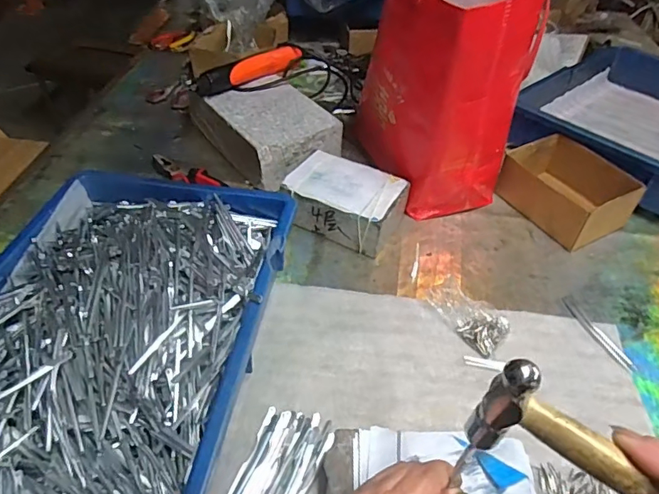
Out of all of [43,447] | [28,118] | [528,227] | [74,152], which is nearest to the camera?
[43,447]

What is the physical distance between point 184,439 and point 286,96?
0.513 meters

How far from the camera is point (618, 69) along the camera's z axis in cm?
95.6

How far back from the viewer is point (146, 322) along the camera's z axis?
1.515 ft

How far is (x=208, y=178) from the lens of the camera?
700 mm

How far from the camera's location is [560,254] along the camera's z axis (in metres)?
0.645

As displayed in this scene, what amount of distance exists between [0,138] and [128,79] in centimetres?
44.2

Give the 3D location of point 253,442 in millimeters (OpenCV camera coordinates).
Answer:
(-69, 179, 454)

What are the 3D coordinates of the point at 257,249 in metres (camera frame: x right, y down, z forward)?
(-0.082, 0.003, 0.565)

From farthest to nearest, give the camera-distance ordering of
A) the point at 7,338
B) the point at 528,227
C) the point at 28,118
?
1. the point at 28,118
2. the point at 528,227
3. the point at 7,338

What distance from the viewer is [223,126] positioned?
0.718 metres

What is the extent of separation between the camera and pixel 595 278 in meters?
0.618

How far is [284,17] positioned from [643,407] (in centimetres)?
92.0

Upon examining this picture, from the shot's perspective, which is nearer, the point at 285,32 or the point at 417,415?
the point at 417,415

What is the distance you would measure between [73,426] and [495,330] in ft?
1.377

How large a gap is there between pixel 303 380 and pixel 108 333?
192 millimetres

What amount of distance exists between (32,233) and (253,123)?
1.016 feet

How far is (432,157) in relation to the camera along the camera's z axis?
621mm

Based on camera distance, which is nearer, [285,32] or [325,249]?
[325,249]

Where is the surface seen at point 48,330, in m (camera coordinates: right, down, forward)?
(-0.257, 0.076, 0.453)

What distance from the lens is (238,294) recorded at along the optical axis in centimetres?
49.2

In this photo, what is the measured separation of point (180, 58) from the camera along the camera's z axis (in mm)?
975

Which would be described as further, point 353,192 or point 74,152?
point 74,152
